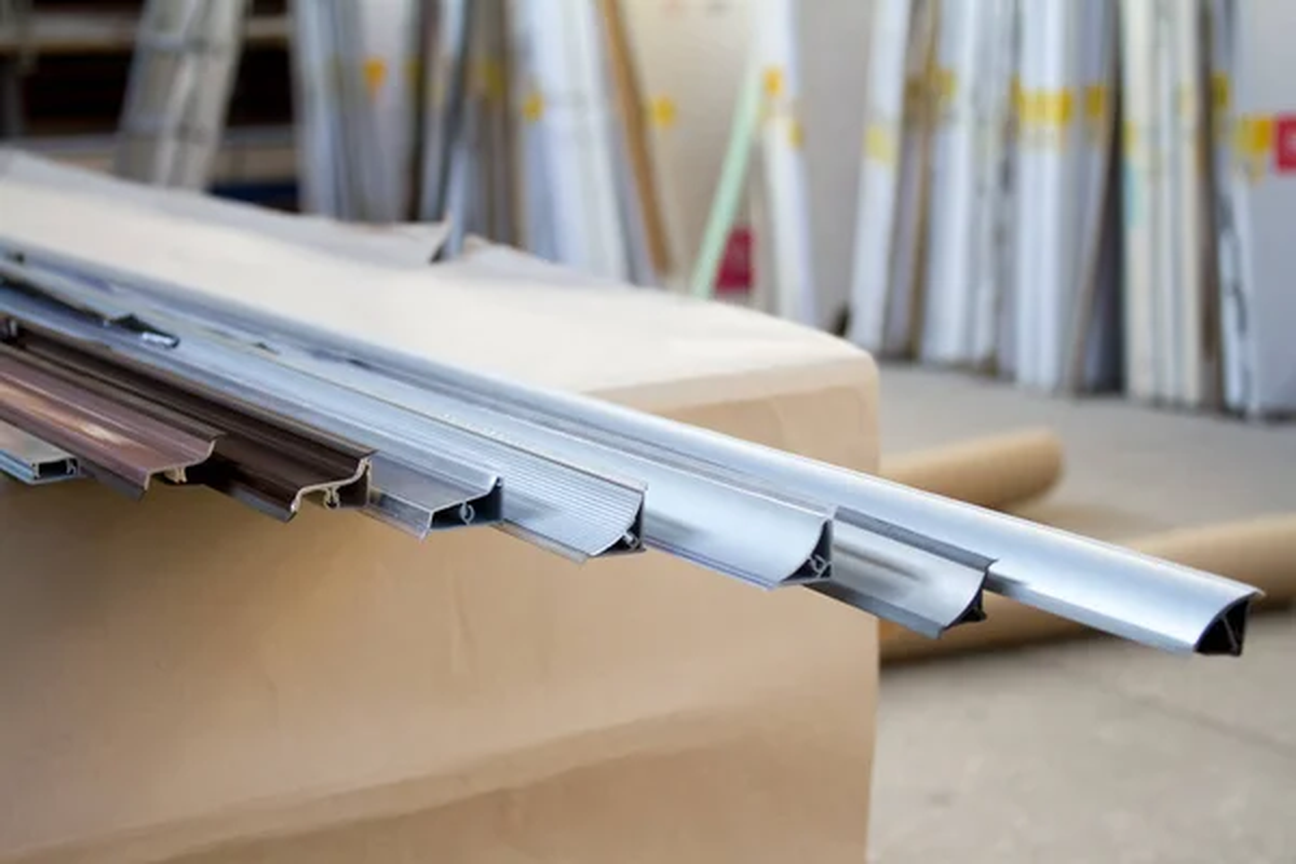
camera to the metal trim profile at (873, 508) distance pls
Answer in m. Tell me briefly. Approximately 1.40 meters.
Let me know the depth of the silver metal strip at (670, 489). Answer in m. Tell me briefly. Looks like 1.44 meters.
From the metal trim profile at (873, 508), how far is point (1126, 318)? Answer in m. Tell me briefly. Somewhere around 3.10 meters.
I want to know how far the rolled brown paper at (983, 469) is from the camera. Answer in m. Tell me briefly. The depth is 3.20 meters.
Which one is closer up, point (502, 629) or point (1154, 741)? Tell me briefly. Point (502, 629) is the nearer one.
